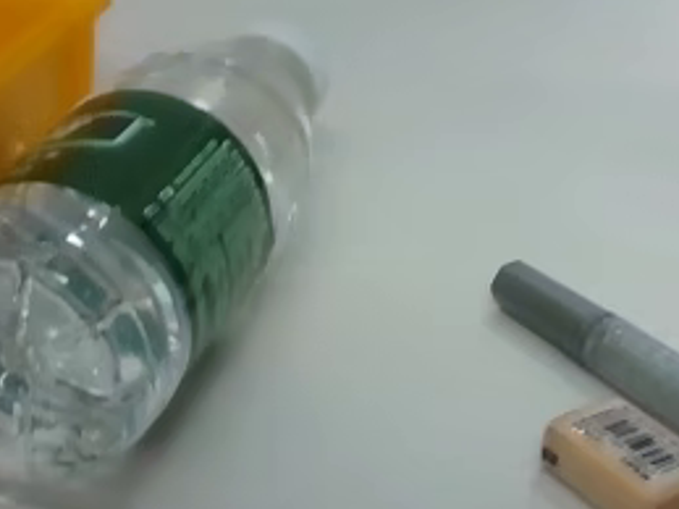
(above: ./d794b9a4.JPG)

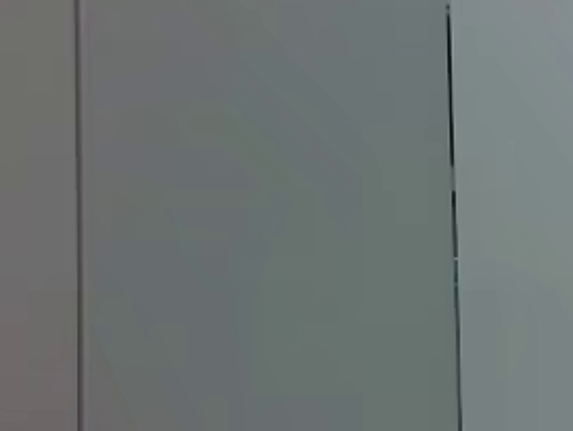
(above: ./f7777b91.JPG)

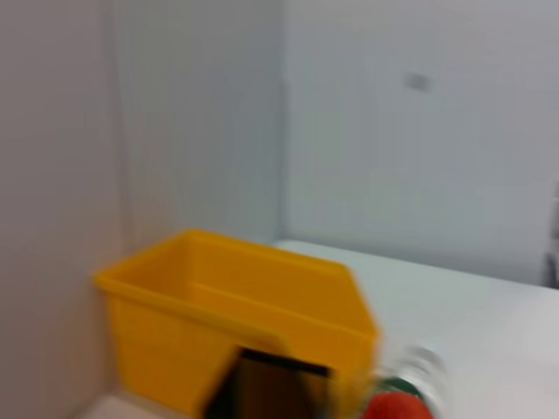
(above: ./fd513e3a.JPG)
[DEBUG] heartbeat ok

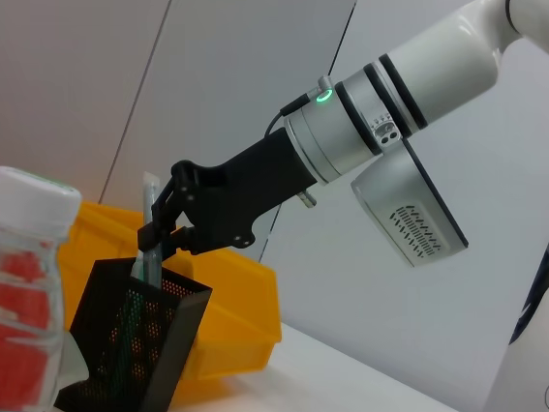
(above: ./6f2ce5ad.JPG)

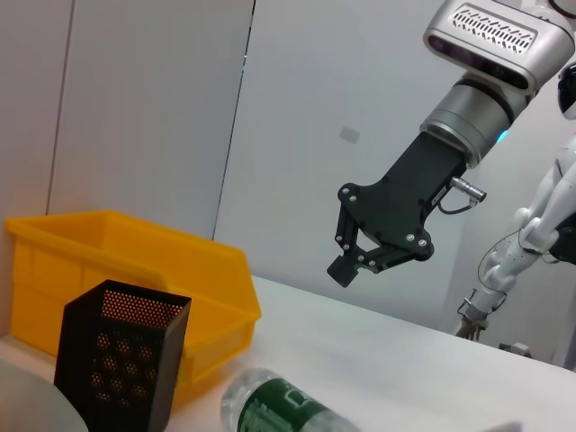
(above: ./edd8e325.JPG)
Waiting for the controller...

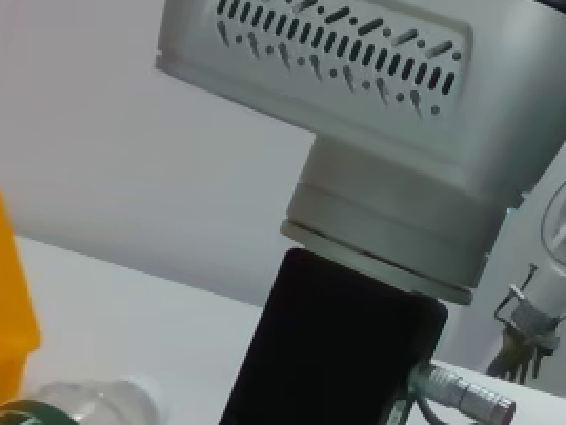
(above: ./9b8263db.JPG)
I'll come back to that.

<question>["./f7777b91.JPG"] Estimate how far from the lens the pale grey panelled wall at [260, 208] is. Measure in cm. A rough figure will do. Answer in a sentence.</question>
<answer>The depth at the pale grey panelled wall at [260, 208] is 74 cm.</answer>
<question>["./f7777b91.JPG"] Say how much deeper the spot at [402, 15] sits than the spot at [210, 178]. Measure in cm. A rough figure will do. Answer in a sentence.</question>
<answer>The spot at [402, 15] is farther from the camera than the spot at [210, 178] by 21 cm.</answer>
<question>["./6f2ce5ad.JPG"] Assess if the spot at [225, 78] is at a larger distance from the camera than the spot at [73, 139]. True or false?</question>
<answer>True.</answer>
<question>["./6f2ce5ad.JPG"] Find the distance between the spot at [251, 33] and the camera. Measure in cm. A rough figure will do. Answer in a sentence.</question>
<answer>From the look of it, the spot at [251, 33] is 77 cm from the camera.</answer>
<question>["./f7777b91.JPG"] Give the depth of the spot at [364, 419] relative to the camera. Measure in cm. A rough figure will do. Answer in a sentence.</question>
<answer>The camera's distance to the spot at [364, 419] comes out to 82 cm.</answer>
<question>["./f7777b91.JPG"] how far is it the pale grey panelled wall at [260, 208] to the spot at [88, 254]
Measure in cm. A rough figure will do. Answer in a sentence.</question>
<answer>The estimated distance from the spot at [88, 254] to the pale grey panelled wall at [260, 208] is 15 cm.</answer>
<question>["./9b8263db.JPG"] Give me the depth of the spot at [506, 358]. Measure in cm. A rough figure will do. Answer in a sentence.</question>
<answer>The camera's distance to the spot at [506, 358] comes out to 216 cm.</answer>
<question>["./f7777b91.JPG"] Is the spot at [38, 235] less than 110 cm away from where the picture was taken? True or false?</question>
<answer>True.</answer>
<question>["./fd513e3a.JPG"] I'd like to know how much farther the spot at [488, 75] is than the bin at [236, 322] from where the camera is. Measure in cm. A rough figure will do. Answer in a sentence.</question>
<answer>Along the optical axis, the spot at [488, 75] is offset behind the bin at [236, 322] by 34 cm.</answer>
